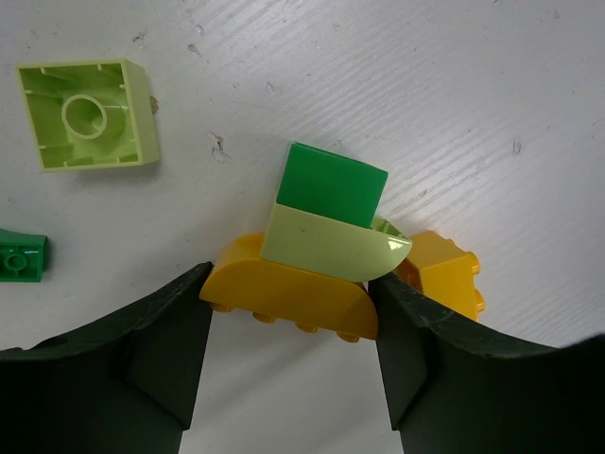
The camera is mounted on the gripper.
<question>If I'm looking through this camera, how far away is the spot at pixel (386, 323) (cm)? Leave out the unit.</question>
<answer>11.9</answer>
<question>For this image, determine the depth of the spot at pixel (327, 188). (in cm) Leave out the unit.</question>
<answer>11.6</answer>
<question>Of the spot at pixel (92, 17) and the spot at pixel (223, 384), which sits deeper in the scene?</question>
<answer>spot at pixel (223, 384)</answer>
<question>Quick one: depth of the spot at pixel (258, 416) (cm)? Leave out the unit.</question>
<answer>17.4</answer>
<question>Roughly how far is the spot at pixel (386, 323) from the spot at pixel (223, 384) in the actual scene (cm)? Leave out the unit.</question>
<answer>8.9</answer>
